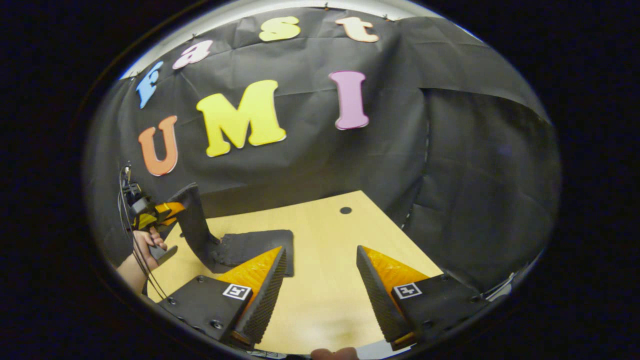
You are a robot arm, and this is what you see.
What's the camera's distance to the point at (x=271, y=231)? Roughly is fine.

57 cm

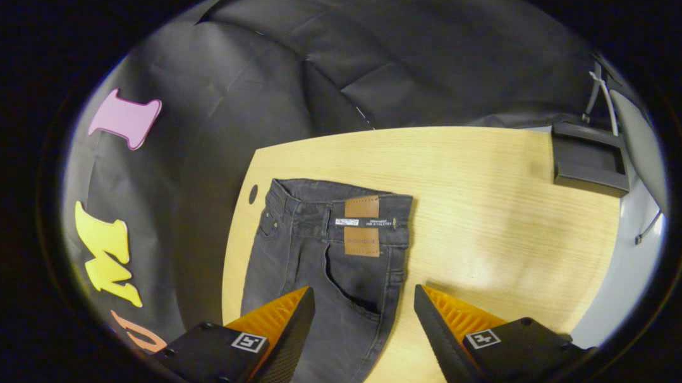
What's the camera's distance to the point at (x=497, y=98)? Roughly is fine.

57 cm

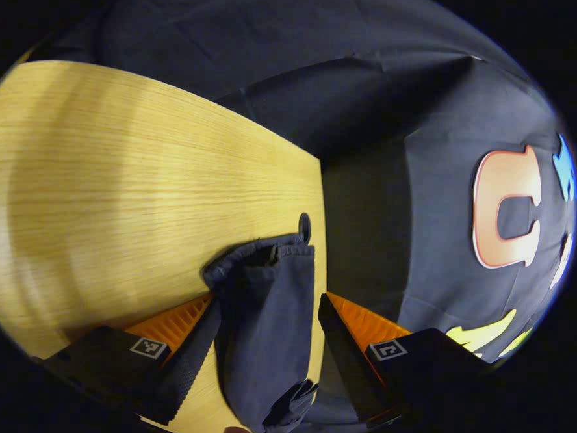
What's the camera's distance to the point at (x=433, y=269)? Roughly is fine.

32 cm

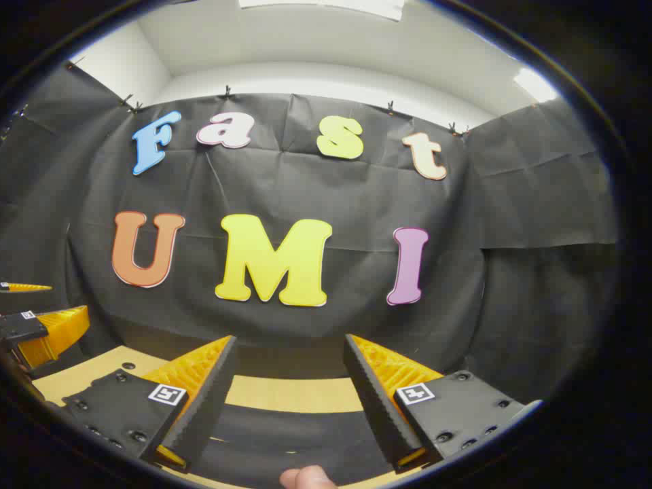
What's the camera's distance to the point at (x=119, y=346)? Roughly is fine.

46 cm

